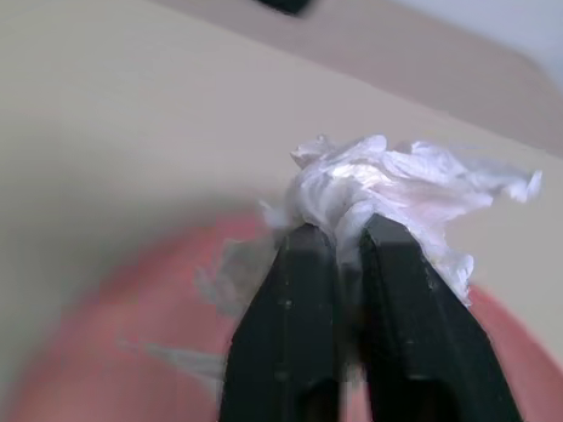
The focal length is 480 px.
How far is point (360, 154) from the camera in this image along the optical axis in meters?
0.106

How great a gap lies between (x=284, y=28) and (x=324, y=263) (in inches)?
14.33

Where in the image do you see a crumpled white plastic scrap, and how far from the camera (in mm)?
(396, 187), 110 mm

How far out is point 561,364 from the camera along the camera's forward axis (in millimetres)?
233

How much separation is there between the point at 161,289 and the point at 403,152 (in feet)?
0.311

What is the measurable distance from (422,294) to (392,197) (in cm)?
4.5

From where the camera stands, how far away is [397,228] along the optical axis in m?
0.084

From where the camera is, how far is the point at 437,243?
0.111 metres

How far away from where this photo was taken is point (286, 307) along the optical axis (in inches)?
2.60

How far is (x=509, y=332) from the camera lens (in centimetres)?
22.4

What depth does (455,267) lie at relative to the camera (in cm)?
10.8

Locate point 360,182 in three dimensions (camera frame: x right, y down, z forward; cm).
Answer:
(1.7, -0.6, 10.4)

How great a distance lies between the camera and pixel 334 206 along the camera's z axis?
9.6 centimetres

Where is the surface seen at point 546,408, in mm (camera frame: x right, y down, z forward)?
(115, 85, 204)
